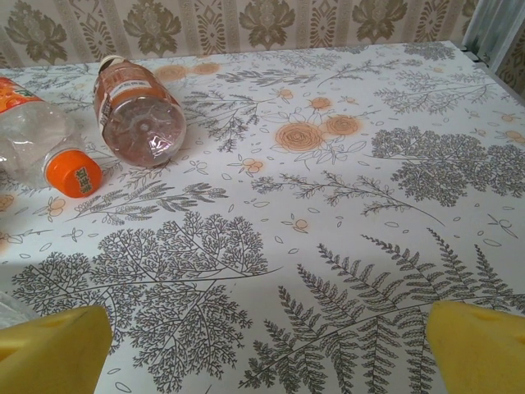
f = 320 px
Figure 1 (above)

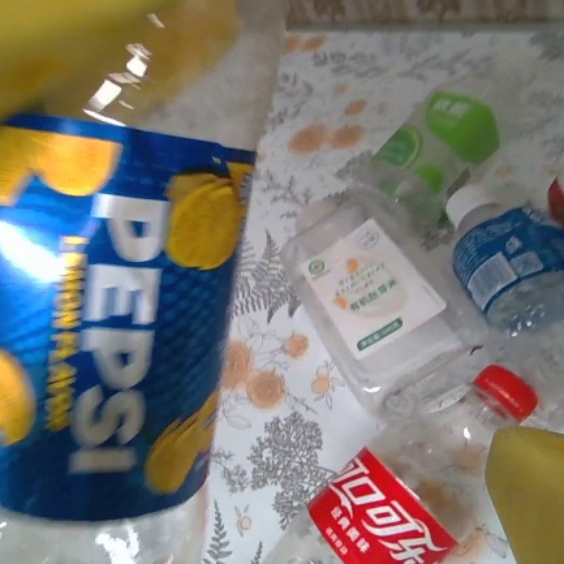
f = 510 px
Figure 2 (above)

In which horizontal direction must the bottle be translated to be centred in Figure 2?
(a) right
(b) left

(b) left

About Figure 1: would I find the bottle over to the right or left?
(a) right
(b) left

(b) left

